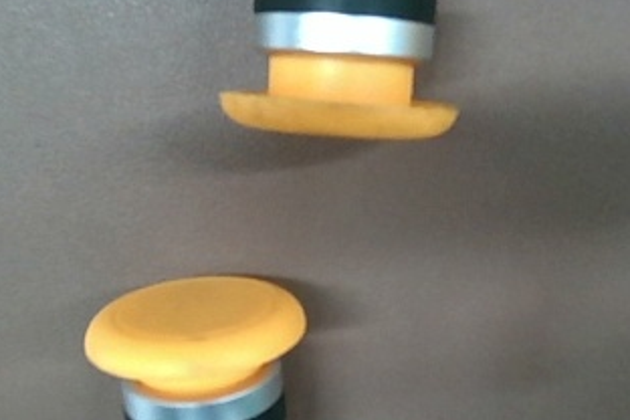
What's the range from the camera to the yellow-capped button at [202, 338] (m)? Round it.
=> 0.13 m or so.
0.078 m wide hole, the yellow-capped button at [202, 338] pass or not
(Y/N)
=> Y
